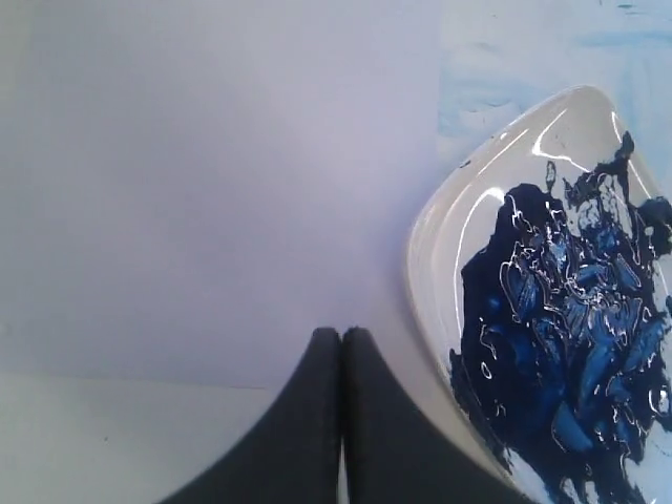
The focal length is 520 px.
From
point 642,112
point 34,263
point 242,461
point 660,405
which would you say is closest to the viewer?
point 242,461

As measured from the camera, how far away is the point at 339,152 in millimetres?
274

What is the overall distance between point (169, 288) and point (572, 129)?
272 mm

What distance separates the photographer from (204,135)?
0.803ft

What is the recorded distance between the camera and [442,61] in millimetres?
324

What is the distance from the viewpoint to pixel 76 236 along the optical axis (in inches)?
8.25

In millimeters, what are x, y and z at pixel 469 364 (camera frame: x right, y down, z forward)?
(70, 70, 267)

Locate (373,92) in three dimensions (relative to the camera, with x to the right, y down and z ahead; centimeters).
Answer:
(2.2, -7.7, 29.4)

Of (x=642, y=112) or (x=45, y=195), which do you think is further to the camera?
(x=642, y=112)

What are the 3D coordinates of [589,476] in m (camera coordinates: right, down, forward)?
(0.140, 0.136, 0.286)

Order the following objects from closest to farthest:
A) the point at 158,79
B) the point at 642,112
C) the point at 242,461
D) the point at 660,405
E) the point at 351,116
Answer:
the point at 242,461
the point at 158,79
the point at 351,116
the point at 660,405
the point at 642,112

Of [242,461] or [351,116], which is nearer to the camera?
[242,461]

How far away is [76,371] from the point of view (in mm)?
198

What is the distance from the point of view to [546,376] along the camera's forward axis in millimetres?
289

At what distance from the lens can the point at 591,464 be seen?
288 millimetres

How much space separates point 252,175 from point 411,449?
0.19 metres

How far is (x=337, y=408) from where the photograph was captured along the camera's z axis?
0.09m

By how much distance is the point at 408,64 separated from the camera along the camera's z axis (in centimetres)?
31.2

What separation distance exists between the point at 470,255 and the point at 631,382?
13.8cm

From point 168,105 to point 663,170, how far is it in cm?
36.5

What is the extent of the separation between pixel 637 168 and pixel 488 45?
0.13 meters

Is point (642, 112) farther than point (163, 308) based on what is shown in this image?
Yes

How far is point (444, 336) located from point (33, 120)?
8.29 inches
